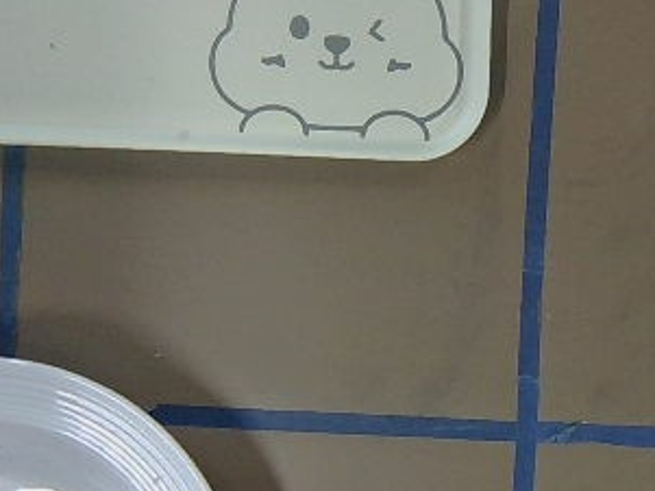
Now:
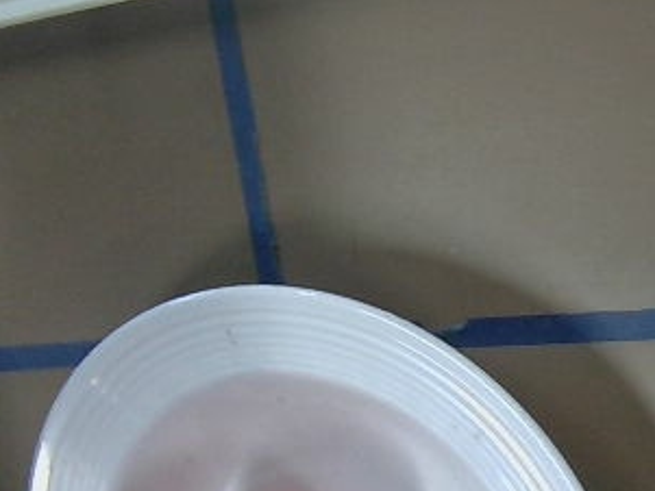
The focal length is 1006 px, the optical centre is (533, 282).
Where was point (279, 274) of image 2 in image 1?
[14, 354]
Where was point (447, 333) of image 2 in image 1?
[148, 410]
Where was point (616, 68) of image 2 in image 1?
[291, 254]
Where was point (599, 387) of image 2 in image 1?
[245, 459]
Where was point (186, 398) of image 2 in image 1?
out of view
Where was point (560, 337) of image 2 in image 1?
[223, 422]
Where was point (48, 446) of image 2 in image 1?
out of view
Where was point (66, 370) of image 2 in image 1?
out of view
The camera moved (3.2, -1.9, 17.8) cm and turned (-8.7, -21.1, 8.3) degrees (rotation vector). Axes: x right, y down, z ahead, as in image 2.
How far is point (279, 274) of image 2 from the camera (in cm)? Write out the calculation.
Same point in image 1: (14, 354)
Lens distortion: small
Corrected for the turn = (14, 354) rotated by (8.7, 21.1, -8.3) degrees = (427, 241)
Disparity in x = 427 - 279 = 148 px
Pixels from centre = 427 - 533 = -106 px
Depth = (focal length · move right - pixels from centre · move ahead) / disparity = (1006 · 3.2 - (-106) · 17.8) / 148 = (3219.2 - (-1886.8)) / 148 = 5106 / 148 = 34.5 cm
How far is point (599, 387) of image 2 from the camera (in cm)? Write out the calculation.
Same point in image 1: (245, 459)
Lens distortion: small
Corrected for the turn = (245, 459) rotated by (8.7, 21.1, -8.3) degrees = (640, 312)
Disparity in y = 312 - 387 = -75 px
Pixels from centre = 312 - 282 = 30 px
Depth = (focal length · move down - pixels from centre · move ahead) / disparity = (1006 · (-1.9) - 30 · 17.8) / (-75) = (-1911.4 - 534) / (-75) = -2445.4 / (-75) = 32.6 cm
